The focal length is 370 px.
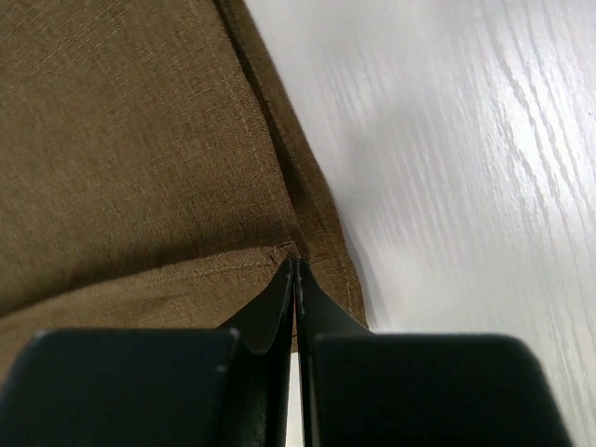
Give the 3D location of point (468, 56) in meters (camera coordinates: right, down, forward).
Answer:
(0.063, -0.062, 0.134)

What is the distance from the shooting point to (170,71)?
0.543 feet

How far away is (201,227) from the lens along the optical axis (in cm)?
18.8

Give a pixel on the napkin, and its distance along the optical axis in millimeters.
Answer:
[121, 139], 184 millimeters

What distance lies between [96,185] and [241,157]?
9.0 cm

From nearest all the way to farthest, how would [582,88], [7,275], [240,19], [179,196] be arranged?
[582,88], [240,19], [179,196], [7,275]

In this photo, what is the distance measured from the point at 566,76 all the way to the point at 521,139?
0.024m

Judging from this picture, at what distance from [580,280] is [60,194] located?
0.867 ft

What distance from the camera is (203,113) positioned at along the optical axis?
168 mm

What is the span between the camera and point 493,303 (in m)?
0.165

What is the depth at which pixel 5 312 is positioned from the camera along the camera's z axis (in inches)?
10.21

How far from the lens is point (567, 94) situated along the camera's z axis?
12.9cm

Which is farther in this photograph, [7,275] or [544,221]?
[7,275]

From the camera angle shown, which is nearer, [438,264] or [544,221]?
[544,221]

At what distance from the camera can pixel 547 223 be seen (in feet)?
0.481

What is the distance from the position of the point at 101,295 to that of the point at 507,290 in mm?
220

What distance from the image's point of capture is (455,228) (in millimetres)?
158

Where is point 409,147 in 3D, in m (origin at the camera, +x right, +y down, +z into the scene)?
(0.046, -0.032, 0.152)
